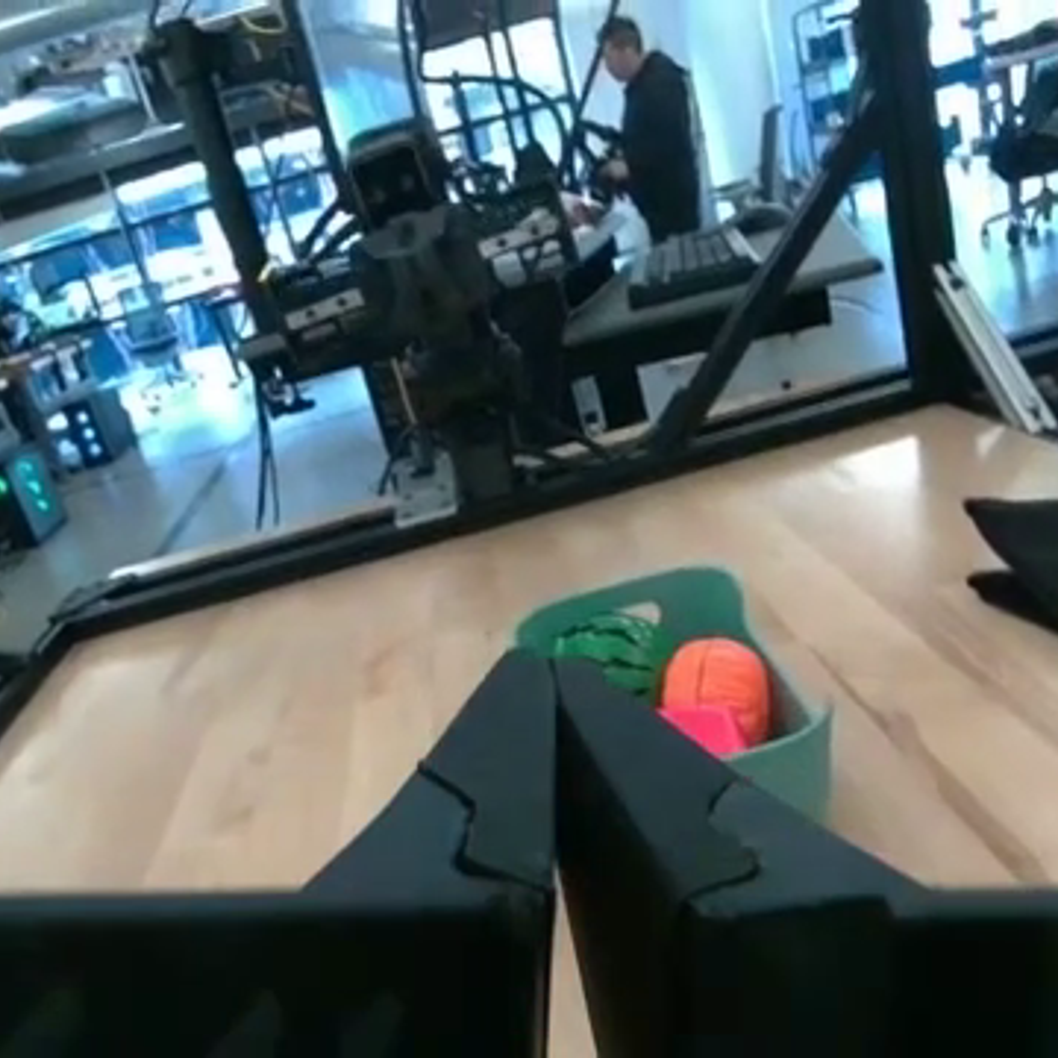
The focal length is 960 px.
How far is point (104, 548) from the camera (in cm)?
394.4
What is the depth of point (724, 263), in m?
1.109
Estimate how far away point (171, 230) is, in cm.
481.0
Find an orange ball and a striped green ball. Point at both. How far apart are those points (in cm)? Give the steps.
Orange ball: at (718, 674), depth ≈ 37.2 cm
Striped green ball: at (615, 642), depth ≈ 39.7 cm
Difference in the image plane ≈ 3.8 cm
Depth difference = 39.7 − 37.2 = 2.5 cm
Total distance = √(difference in the image plane² + depth difference²) = √(3.8² + 2.5²) = 4.5 cm
